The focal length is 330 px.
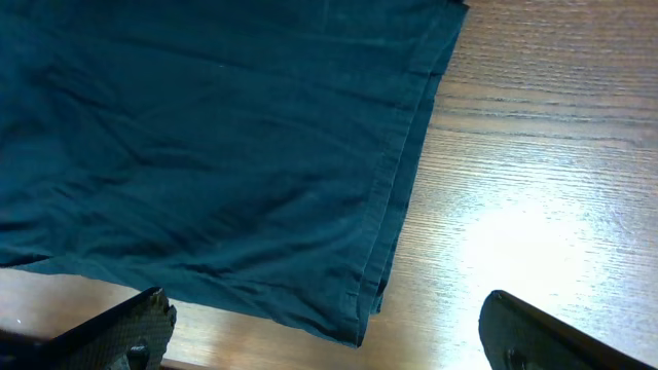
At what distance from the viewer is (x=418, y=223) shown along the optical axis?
24.0cm

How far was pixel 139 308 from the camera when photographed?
0.260ft

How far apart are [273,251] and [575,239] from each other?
0.217 metres

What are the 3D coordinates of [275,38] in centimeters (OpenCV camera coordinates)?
(-3.1, -8.7, 19.9)

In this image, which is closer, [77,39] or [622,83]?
[622,83]

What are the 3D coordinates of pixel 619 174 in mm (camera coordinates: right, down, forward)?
(176, -6, 198)

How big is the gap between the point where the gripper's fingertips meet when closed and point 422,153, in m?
0.146

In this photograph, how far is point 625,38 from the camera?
16.9cm

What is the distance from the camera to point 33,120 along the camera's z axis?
0.850 feet

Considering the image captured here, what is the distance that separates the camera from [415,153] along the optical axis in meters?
0.215

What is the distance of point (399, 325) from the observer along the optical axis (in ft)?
0.948

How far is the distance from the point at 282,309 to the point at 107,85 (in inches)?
8.79

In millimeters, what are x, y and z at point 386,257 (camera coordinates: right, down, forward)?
(46, 56, 255)

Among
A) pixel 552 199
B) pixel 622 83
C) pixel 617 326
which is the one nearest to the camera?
pixel 622 83

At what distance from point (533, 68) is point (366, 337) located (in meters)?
0.250

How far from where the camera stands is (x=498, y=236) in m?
0.232

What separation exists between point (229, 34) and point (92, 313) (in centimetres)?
35.6

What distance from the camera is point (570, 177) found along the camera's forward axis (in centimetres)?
20.5

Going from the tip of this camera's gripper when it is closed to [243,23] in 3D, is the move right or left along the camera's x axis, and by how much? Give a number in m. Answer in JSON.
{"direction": "left", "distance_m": 0.049}

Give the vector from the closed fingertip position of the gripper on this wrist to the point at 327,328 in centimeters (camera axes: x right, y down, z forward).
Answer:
(0.1, 9.2, 19.8)

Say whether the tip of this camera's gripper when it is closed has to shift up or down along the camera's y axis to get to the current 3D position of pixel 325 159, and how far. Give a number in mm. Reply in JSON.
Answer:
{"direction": "up", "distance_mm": 51}

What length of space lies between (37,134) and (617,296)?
456 mm

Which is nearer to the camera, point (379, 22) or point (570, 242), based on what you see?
point (379, 22)

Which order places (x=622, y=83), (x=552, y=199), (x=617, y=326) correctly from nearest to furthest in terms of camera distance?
(x=622, y=83)
(x=552, y=199)
(x=617, y=326)

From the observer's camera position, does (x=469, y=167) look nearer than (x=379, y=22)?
No

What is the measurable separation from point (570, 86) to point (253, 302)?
0.281 m

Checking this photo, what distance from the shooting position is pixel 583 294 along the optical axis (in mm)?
241
